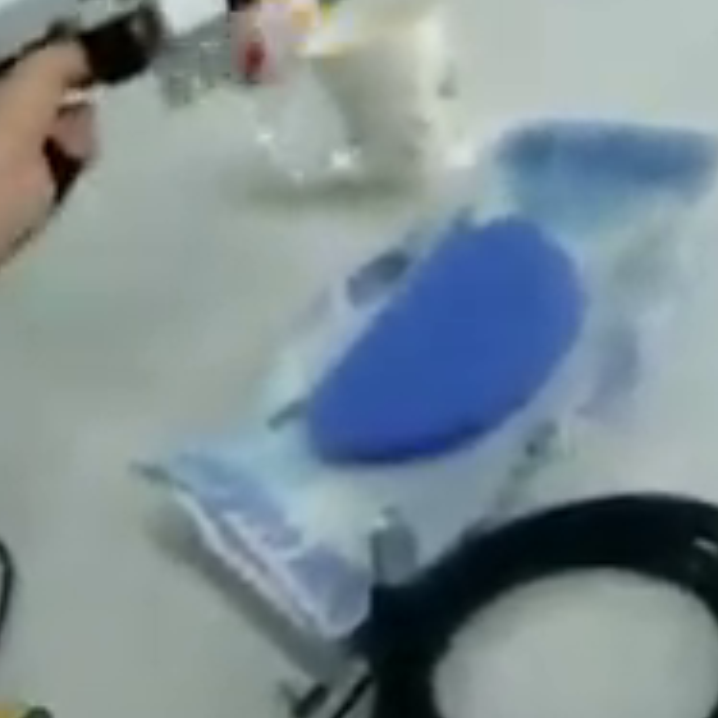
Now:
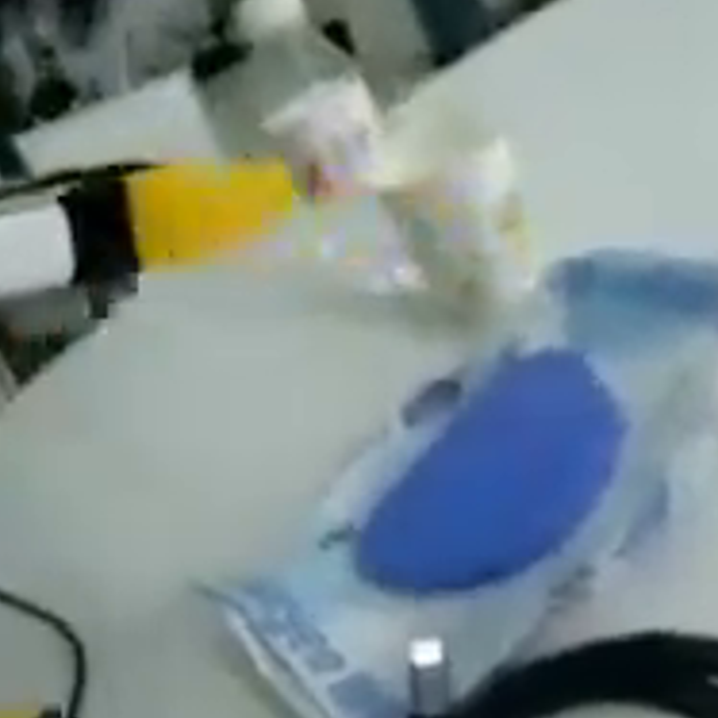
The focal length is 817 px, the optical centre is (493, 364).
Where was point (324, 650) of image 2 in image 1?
[280, 527]
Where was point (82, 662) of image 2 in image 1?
[10, 569]
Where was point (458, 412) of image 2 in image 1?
[408, 284]
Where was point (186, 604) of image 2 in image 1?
[132, 490]
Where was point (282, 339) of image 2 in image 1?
[221, 229]
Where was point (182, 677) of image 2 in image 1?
[129, 568]
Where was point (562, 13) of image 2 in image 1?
out of view
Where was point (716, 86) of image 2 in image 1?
out of view
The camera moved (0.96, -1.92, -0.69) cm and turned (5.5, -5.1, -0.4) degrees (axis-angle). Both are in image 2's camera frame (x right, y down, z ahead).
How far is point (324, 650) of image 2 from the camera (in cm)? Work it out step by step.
In image 1: (280, 527)
Lens distortion: too large to triangulate
Estimated depth ≈ 23.7 cm
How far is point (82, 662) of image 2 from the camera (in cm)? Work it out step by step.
In image 1: (10, 569)
Lens distortion: too large to triangulate
Estimated depth ≈ 28.4 cm
